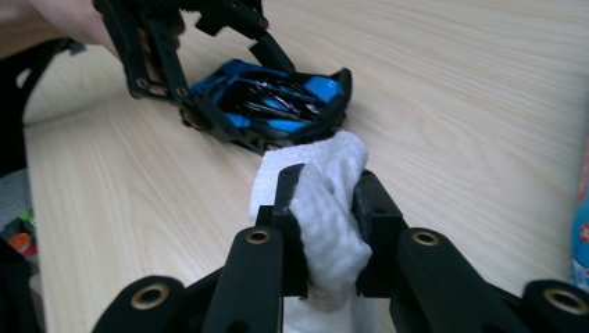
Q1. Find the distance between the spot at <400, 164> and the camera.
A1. 18.2 centimeters.

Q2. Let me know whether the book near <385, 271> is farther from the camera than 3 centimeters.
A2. Can't see any book.

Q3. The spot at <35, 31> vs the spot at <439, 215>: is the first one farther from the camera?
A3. Yep.

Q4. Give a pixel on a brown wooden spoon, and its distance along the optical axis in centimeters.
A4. Can't see any brown wooden spoon.

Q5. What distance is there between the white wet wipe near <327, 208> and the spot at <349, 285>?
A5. 2.0 centimeters.

